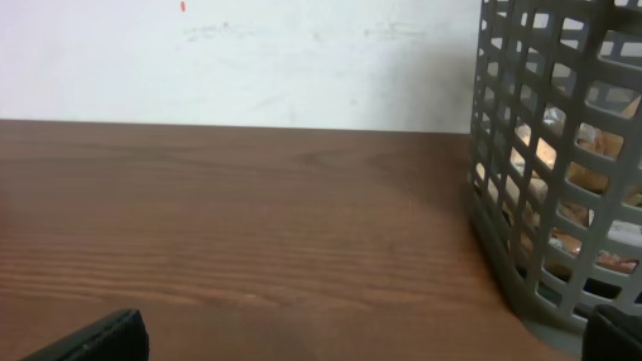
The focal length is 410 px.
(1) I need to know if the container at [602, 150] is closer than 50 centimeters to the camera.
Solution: yep
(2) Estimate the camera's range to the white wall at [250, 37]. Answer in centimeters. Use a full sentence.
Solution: In camera coordinates, the white wall at [250, 37] has a depth of 55.9 centimeters.
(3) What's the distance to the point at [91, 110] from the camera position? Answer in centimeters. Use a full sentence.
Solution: The range from the camera to the point at [91, 110] is 61.9 centimeters.
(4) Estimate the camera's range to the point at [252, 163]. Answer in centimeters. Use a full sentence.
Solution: The point at [252, 163] has a depth from the camera of 52.4 centimeters.
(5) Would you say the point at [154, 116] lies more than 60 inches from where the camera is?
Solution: nope
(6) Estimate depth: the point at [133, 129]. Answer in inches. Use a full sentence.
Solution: The distance from the camera to the point at [133, 129] is 23.9 inches.
